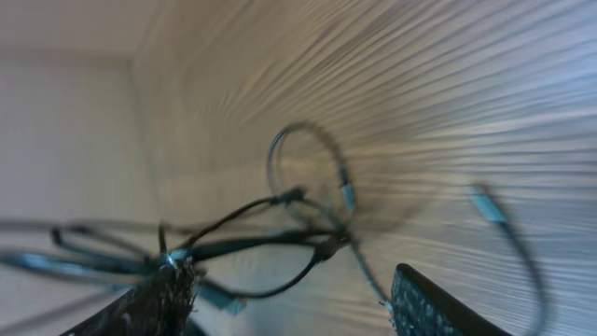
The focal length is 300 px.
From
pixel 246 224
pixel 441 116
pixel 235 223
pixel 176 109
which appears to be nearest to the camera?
pixel 441 116

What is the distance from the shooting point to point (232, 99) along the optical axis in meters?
0.468

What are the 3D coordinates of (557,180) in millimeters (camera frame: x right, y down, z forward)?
(154, 8, 176)

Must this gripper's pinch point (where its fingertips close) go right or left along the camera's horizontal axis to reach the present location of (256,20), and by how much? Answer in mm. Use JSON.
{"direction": "left", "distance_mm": 49}

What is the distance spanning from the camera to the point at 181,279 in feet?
0.310

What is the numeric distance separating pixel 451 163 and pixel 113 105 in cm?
100.2

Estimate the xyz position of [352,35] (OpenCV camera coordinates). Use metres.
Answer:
(0.051, -0.118, 0.273)

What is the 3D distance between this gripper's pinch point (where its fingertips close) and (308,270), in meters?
0.310

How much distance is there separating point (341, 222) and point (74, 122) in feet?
2.964

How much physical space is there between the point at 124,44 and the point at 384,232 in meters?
0.880

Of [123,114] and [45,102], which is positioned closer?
[45,102]

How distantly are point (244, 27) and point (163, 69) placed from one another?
385 millimetres

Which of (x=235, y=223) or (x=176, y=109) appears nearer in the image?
(x=235, y=223)

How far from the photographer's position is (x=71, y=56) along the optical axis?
84.8 cm

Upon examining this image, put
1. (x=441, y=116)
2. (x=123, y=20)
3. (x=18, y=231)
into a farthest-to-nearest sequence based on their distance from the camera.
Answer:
1. (x=18, y=231)
2. (x=123, y=20)
3. (x=441, y=116)

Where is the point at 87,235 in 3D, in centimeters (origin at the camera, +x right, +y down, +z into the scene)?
(-60.8, 20.1, 87.4)

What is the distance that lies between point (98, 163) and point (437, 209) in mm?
970

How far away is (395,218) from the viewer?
0.270 meters

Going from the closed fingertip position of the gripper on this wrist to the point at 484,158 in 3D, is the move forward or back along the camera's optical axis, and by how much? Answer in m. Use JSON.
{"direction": "forward", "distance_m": 0.110}

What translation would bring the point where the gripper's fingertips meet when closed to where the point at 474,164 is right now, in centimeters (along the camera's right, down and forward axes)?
(12.5, -3.6, 11.6)

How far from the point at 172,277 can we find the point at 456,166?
0.206 metres

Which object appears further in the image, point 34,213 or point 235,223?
point 34,213

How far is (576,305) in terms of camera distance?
0.180 metres

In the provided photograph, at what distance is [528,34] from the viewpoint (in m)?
0.175

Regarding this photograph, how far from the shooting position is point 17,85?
800 mm

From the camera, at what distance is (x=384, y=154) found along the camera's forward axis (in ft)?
0.877

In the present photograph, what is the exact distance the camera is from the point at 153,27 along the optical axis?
2.351ft
